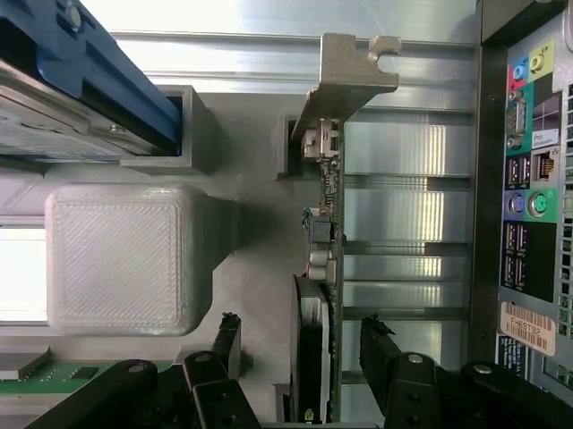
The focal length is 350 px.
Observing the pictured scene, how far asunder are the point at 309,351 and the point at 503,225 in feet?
0.45

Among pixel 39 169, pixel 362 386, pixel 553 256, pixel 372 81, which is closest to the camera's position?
pixel 372 81

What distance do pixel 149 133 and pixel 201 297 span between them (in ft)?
0.30

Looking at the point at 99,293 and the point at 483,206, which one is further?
the point at 483,206

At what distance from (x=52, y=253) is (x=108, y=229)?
11 mm

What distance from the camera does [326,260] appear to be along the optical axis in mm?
131

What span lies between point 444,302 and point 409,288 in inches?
0.92

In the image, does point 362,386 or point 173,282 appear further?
point 362,386

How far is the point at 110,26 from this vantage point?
203mm

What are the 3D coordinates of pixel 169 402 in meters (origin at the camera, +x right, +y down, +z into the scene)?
(-0.029, 0.046, 0.088)

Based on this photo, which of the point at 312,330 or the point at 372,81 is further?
the point at 312,330

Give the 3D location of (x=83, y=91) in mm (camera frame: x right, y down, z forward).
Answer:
(-51, -32, 88)

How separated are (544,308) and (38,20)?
0.21m

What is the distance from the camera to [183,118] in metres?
0.16

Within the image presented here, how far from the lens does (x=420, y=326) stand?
0.703 ft

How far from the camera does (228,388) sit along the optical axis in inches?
3.33

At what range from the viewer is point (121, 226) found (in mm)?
63

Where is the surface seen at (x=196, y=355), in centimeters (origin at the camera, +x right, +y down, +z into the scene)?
(-2.6, 4.0, 10.3)

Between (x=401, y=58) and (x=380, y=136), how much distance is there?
48 millimetres

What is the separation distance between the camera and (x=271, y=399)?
0.679 feet

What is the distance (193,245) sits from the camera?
65 mm

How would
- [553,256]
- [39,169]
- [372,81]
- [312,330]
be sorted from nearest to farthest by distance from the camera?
1. [372,81]
2. [312,330]
3. [553,256]
4. [39,169]

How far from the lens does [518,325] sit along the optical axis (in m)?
0.18
